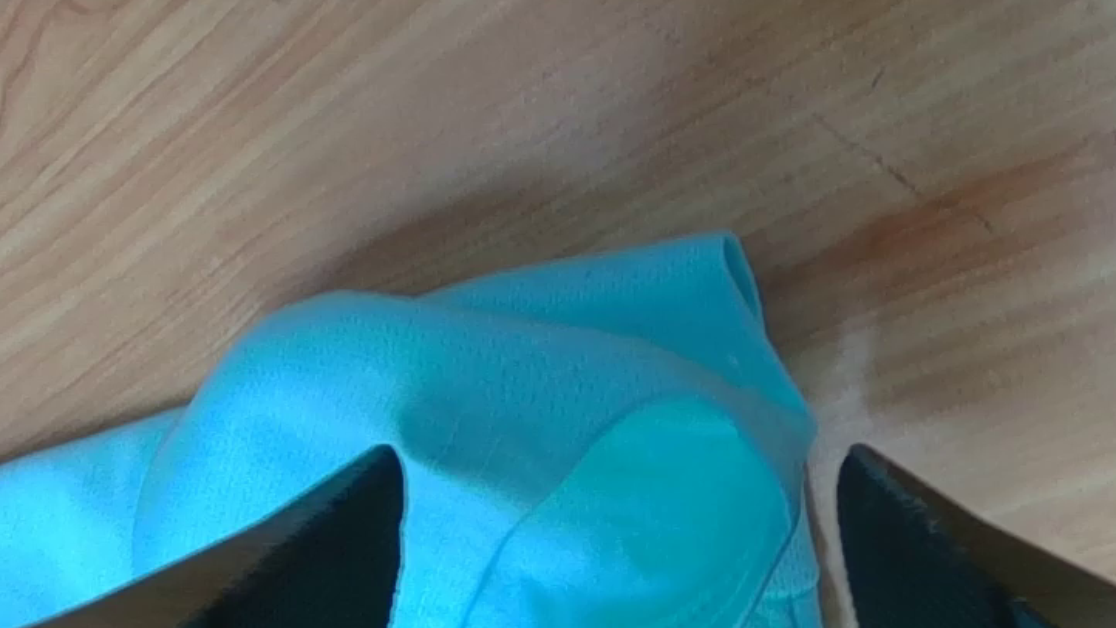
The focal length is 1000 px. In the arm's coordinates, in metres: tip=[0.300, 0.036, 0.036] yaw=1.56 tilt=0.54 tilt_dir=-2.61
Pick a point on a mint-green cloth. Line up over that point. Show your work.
Mint-green cloth: at (619, 399)
Going straight down, the gripper lands at: (632, 452)
Error right in the image ≈ -0.001 m
Error up in the image ≈ 0.010 m
Image right, in the arm's axes = (cos(yaw), sin(yaw)) = (cos(1.56), sin(1.56)) = (0.011, 1.000)
Image up, in the arm's axes = (-sin(yaw), cos(yaw)) = (-1.000, 0.011)
Move = error right * image right + error up * image up = -0.001 * (0.011, 1.000) + 0.010 * (-1.000, 0.011) = (-0.010, -0.001) m
Target = tip + move = (0.300, 0.036) + (-0.010, -0.001) = (0.290, 0.035) m
Distance to move = sqrt((-0.010)^2 + (-0.001)^2) = 0.010 m
Lined up before moving (within 0.02 m)? 0.010 < 0.02, so yes
